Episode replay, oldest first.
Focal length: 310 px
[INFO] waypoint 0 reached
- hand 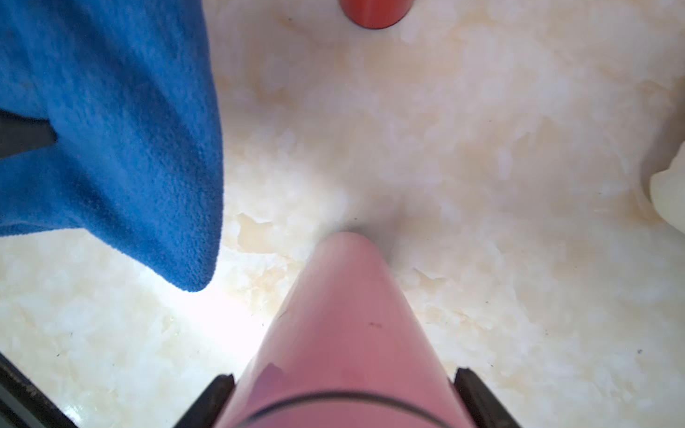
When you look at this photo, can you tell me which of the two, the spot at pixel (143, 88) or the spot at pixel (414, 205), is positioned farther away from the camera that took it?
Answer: spot at pixel (414, 205)
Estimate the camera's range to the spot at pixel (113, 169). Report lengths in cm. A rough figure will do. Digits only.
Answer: 12
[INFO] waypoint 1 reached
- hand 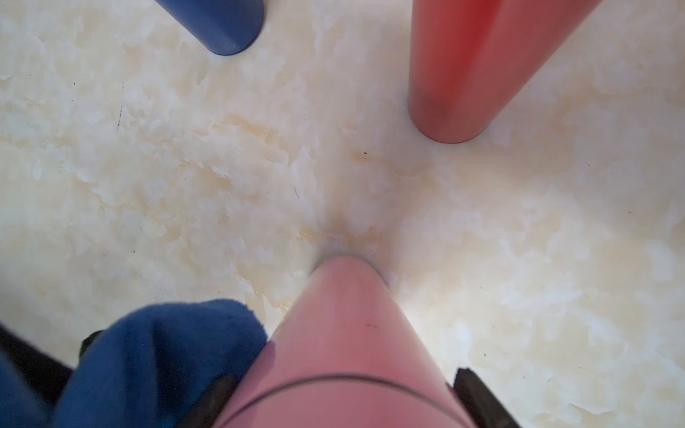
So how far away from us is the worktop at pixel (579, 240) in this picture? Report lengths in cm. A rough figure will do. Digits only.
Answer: 23
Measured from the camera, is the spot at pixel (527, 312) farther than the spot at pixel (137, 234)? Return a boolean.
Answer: False
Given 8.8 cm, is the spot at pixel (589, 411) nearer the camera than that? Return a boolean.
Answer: False
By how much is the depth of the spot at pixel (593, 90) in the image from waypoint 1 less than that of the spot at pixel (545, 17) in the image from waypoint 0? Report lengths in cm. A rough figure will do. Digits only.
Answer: 6
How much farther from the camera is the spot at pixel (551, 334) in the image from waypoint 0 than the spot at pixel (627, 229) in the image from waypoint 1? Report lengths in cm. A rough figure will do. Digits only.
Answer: 4
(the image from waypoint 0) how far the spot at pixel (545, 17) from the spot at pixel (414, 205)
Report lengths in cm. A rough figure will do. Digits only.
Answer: 20
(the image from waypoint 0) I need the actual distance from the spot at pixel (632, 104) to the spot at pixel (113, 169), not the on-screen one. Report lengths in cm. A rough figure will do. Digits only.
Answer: 39
